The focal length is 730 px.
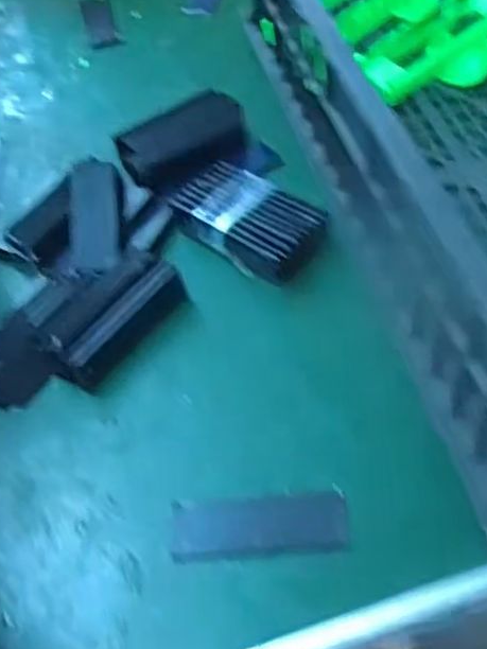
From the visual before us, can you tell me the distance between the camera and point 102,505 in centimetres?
42.3

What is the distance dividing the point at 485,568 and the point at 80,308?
28.2 cm

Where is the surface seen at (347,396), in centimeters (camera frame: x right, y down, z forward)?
(6.3, 4.3, 44.4)

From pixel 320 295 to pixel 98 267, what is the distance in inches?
6.00

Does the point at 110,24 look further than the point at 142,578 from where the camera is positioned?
Yes

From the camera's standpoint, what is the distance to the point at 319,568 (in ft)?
1.285

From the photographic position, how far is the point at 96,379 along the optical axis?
0.466m

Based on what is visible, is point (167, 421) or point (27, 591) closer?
point (27, 591)

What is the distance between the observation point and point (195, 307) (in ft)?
1.636

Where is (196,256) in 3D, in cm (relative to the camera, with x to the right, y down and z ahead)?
(-3.3, -4.9, 52.1)

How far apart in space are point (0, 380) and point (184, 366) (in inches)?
4.41

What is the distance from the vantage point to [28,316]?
476mm

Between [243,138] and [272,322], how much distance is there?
0.176 metres

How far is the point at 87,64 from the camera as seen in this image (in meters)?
0.687

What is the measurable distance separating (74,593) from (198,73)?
0.451 m

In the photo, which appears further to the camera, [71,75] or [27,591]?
[71,75]

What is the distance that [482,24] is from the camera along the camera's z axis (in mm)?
603

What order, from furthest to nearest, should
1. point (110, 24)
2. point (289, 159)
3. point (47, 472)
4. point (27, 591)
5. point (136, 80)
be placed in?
point (110, 24)
point (136, 80)
point (289, 159)
point (47, 472)
point (27, 591)

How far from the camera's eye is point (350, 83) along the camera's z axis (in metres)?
0.423

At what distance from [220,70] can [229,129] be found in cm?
11.3

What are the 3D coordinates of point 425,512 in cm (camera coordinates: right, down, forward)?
(9.6, 9.9, 39.1)

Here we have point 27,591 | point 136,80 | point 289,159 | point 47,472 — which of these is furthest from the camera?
point 136,80

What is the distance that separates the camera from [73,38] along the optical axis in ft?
2.357
